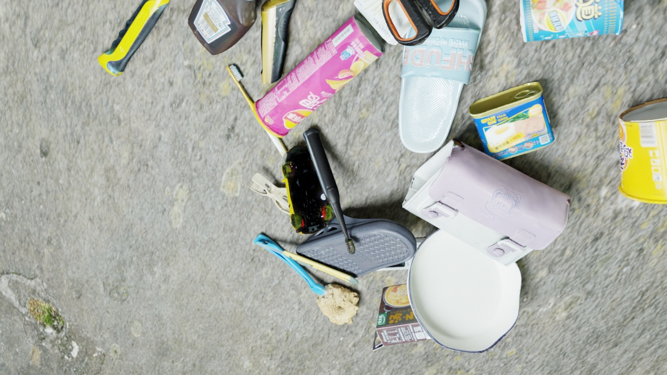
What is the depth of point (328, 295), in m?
0.905
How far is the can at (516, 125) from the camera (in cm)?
69.5
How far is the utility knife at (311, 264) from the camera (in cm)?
86.8
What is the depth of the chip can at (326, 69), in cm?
71.5
